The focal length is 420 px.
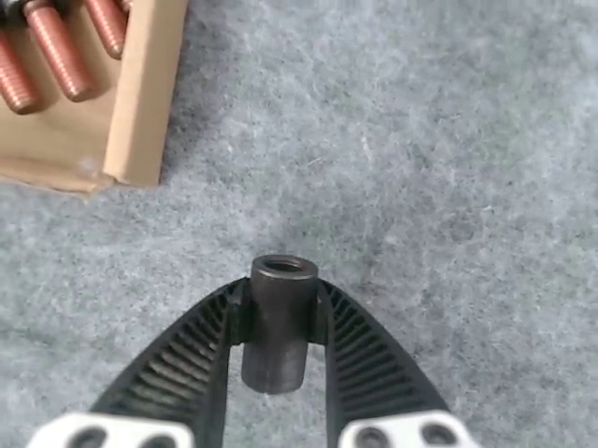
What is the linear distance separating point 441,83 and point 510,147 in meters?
0.033

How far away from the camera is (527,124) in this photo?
151 millimetres

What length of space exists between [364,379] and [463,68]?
0.377 feet

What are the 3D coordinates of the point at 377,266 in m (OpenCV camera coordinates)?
(0.024, 0.015, 0.148)

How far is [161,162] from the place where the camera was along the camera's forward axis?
0.468 ft

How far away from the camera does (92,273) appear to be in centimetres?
14.4

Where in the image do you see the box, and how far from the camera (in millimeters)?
(141, 93), 107 millimeters

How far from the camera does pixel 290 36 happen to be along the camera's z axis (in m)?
0.147

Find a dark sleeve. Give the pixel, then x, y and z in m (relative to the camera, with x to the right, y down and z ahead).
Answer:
(278, 322), at (-0.008, 0.027, 0.116)

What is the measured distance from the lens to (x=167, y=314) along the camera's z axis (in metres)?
0.146

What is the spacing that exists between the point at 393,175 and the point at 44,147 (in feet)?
0.388

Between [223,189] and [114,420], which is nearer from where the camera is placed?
[114,420]

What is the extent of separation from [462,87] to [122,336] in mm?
146

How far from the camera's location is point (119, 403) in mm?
80

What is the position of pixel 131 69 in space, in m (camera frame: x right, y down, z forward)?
(-0.044, -0.038, 0.105)

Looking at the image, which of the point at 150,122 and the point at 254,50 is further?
the point at 254,50

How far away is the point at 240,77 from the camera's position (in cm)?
14.6

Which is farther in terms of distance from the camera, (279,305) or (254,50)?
(254,50)

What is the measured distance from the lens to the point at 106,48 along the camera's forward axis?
0.135 metres
